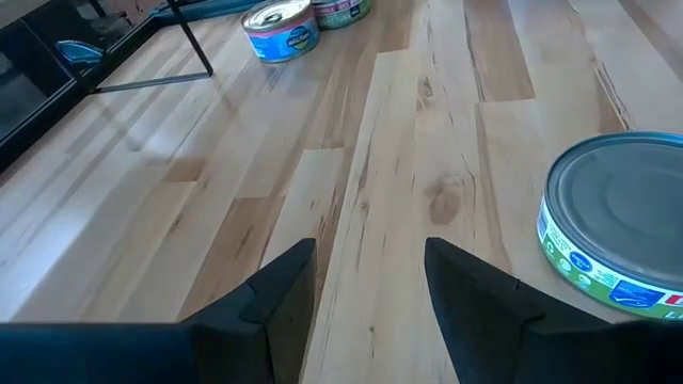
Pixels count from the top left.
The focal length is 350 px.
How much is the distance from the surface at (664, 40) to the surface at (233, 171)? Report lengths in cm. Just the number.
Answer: 35
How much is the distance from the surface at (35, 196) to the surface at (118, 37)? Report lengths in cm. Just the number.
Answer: 35
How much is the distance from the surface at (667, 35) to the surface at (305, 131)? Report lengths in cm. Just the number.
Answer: 29
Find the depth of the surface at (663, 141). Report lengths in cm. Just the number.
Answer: 16
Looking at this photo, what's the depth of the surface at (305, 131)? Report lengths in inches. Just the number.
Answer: 12
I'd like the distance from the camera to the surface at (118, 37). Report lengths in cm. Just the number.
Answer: 56
